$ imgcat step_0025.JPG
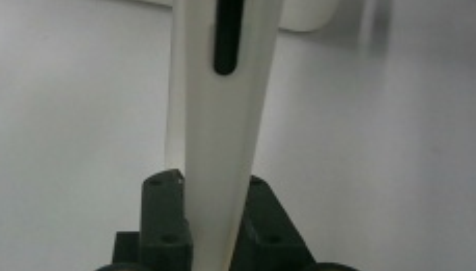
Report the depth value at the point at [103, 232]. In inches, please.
The camera is 7.4 inches from the point at [103, 232].
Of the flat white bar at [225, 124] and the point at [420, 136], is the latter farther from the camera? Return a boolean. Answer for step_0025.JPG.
True
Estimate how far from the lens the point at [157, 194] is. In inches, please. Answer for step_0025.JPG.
It's roughly 3.7 inches from the lens.
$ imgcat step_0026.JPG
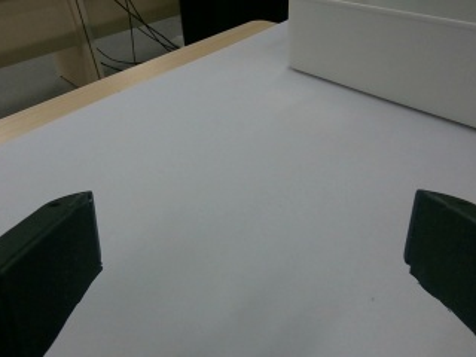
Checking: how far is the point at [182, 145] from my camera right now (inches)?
Roughly 12.6 inches.
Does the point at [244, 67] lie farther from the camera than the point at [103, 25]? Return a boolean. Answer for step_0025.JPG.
False
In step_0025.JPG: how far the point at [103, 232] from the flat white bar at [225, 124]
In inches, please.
Roughly 5.4 inches.
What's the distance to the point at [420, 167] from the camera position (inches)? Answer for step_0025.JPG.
Maybe 9.2 inches.
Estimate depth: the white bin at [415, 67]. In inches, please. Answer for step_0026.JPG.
Close to 13.0 inches.
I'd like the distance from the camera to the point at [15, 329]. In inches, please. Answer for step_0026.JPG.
2.3 inches or so.
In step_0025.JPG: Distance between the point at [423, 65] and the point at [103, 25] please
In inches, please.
My estimate is 7.7 inches.
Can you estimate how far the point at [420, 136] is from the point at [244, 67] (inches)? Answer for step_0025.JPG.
Roughly 8.1 inches.
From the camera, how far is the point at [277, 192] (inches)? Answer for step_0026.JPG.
Roughly 10.6 inches.
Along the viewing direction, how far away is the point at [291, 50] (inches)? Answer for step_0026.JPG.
The depth is 16.4 inches.
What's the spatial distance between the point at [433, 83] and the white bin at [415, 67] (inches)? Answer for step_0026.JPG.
Straight line: 0.9 inches.
